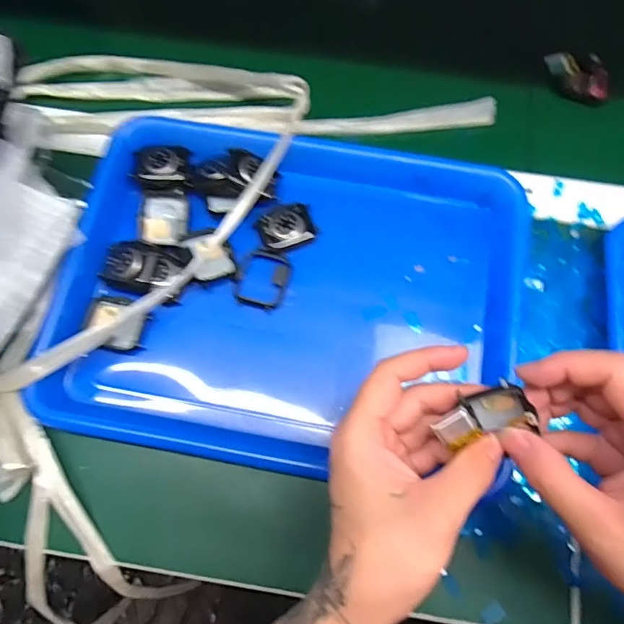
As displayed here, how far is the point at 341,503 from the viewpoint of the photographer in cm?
23.6

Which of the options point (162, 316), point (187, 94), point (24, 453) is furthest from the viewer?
point (187, 94)

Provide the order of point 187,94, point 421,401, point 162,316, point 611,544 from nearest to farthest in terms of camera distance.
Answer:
point 611,544 < point 421,401 < point 162,316 < point 187,94

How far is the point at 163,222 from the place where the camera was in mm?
382

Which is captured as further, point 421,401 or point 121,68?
point 121,68

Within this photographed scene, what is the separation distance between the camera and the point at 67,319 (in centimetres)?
34.9

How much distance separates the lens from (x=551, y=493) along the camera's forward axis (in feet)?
0.76

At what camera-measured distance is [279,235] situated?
376 mm

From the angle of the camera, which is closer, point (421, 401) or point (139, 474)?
point (421, 401)

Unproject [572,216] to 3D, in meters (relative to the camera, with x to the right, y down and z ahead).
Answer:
(0.214, -0.079, 0.398)

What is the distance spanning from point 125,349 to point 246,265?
10.8 cm

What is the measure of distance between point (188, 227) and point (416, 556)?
27.6cm

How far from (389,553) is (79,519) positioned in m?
0.21

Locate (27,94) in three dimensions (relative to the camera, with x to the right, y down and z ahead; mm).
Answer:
(-247, -188, 418)

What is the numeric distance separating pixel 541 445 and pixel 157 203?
1.033 feet

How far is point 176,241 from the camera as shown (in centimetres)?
36.9

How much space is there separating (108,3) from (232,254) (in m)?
0.77

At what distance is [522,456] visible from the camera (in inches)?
9.64

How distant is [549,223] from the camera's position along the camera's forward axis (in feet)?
1.29

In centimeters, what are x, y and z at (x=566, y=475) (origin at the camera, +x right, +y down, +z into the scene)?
(12.3, 7.9, 23.4)

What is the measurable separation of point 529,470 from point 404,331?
14.4 centimetres

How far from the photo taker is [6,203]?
0.29 m

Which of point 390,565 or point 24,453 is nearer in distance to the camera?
point 390,565
